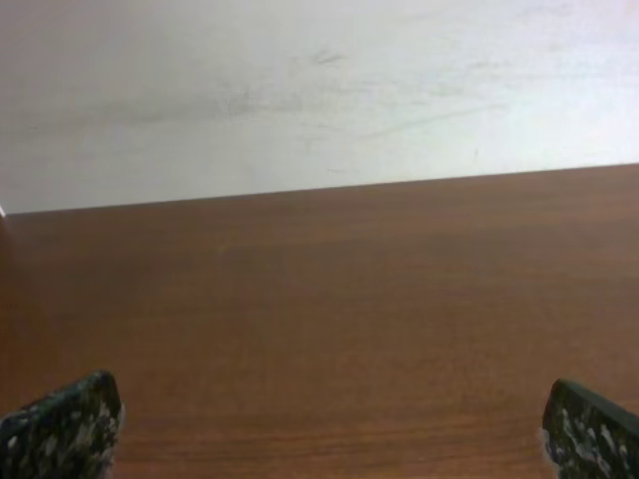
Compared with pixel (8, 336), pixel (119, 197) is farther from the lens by 9.5 inches.
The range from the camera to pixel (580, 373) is 11.7 inches.
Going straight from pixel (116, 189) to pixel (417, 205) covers 16.8 inches.
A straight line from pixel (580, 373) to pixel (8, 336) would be 18.9 inches long.
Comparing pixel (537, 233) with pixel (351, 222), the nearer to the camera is pixel (537, 233).
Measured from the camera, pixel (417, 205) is 21.5 inches away.
